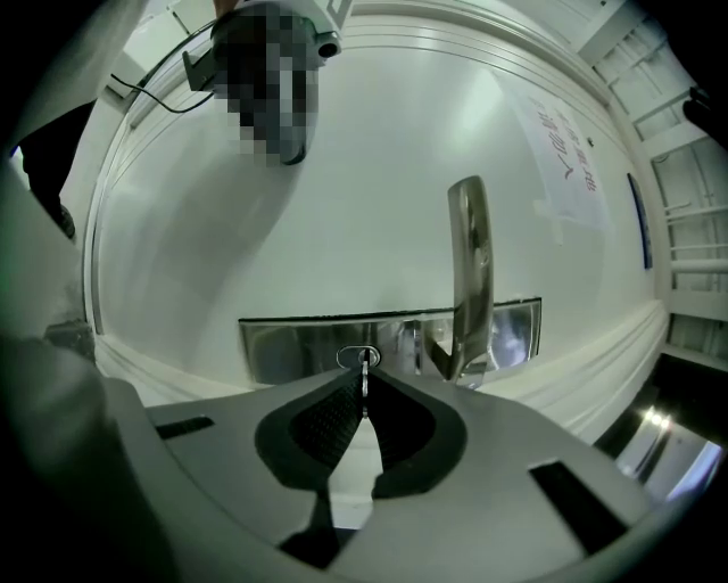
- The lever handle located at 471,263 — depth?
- Measured from the camera, the lever handle located at 471,263 is 8.5 cm away.
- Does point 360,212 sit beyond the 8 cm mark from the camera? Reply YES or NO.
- YES.
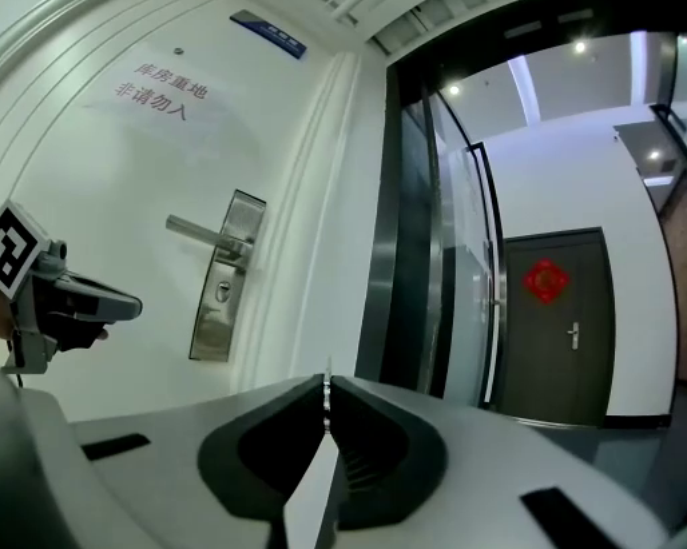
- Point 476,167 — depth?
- Measured from the camera, point 476,167 is 117.0 cm away.
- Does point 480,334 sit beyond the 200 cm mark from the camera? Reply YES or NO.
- NO.
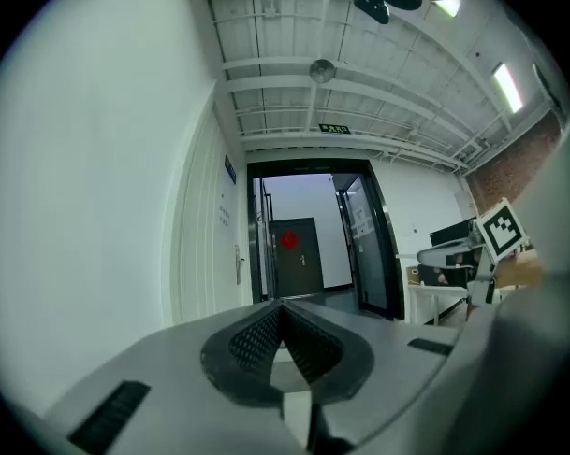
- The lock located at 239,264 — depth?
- Measured from the camera, the lock located at 239,264 is 113.7 cm away.
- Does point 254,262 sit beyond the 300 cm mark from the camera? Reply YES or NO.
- NO.
